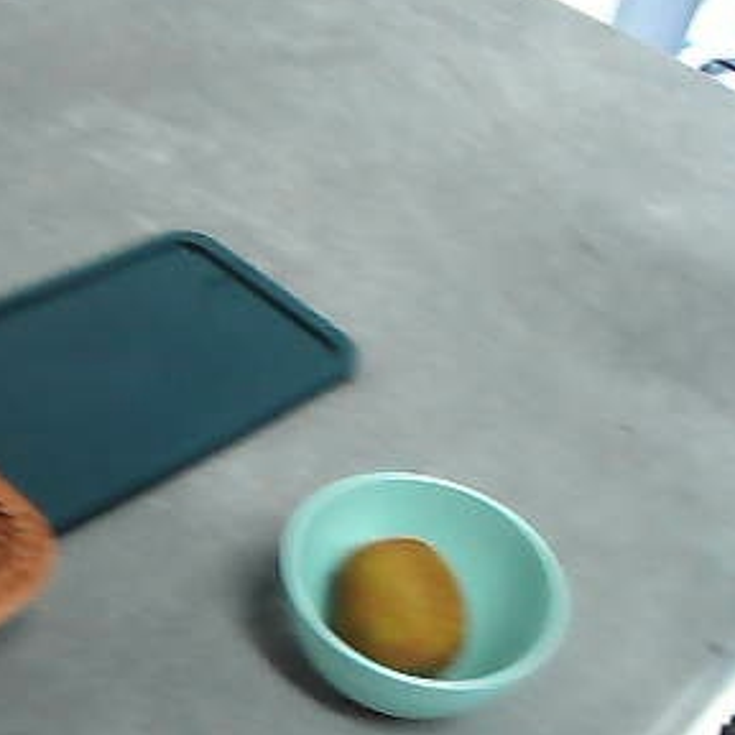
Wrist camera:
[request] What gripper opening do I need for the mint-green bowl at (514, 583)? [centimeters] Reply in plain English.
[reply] The width of the mint-green bowl at (514, 583) is 12 centimeters.
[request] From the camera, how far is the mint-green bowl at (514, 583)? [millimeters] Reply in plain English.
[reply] Seen from the camera, the mint-green bowl at (514, 583) lies at a depth of 518 millimeters.
